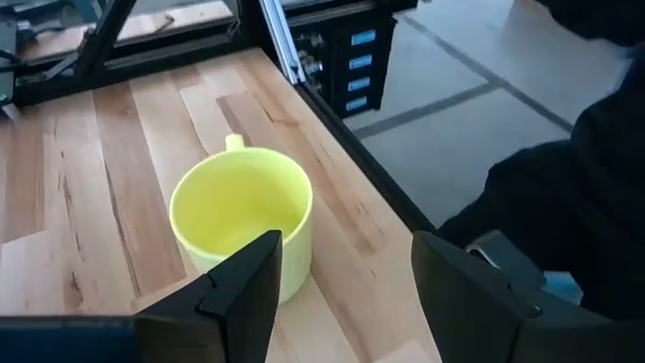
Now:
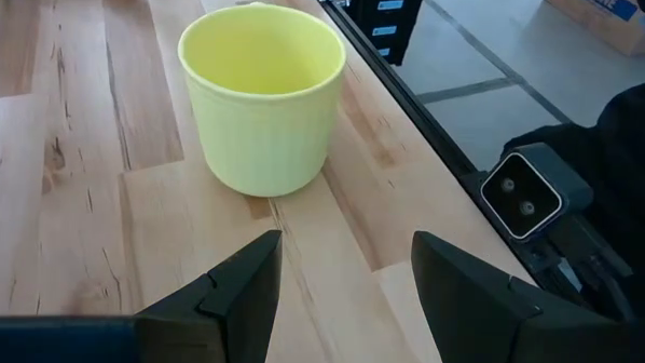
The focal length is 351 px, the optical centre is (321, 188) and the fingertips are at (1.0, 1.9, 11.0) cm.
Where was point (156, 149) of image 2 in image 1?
[161, 270]
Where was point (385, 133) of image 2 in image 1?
[364, 220]
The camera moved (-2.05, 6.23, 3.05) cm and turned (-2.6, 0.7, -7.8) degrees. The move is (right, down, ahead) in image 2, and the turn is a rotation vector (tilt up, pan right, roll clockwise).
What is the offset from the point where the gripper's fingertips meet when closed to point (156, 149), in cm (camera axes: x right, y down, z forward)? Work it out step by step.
Same point in image 1: (161, 270)
Lens distortion: small
Corrected for the turn = (161, 270) rotated by (2.6, -0.7, 7.8) degrees = (149, 231)
Parallax in y = 231 - 149 = 82 px
Pixels from centre = 231 - 188 = 43 px
Depth = (focal length · move down - pixels from centre · move ahead) / parallax = (351 · 6.23 - 43 · 3.05) / 82 = (2186.73 - 131.15) / 82 = 2055.58 / 82 = 25.1 cm
Right of the camera = (x - centre x) · depth / focal length = (156 - 321) · 25.1 / 351 = -11.8 cm
Down from the camera = (y - centre y) · depth / focal length = (149 - 188) · 25.1 / 351 = -2.8 cm
From the fingertips = (right, down, depth) - fingertips = (-11.8, -2.8, 25.1) - (1.0, 1.9, 11.0) = (-12.8, -4.7, 14.1) cm
Between the fingers? no
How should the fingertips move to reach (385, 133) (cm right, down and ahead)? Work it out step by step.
Same point in image 1: (364, 220)
Lens distortion: small
Corrected for the turn = (364, 220) rotated by (2.6, -0.7, 7.8) degrees = (356, 209)
Parallax in y = 209 - 133 = 76 px
Pixels from centre = 209 - 188 = 21 px
Depth = (focal length · move down - pixels from centre · move ahead) / parallax = (351 · 6.23 - 21 · 3.05) / 76 = (2186.73 - 64.05) / 76 = 2122.68 / 76 = 27.9 cm
Right of the camera = (x - centre x) · depth / focal length = (385 - 321) · 27.9 / 351 = 5.1 cm
Down from the camera = (y - centre y) · depth / focal length = (133 - 188) · 27.9 / 351 = -4.4 cm
From the fingertips = (right, down, depth) - fingertips = (5.1, -4.4, 27.9) - (1.0, 1.9, 11.0) = (4.1, -6.3, 16.9) cm
Between the fingers? no
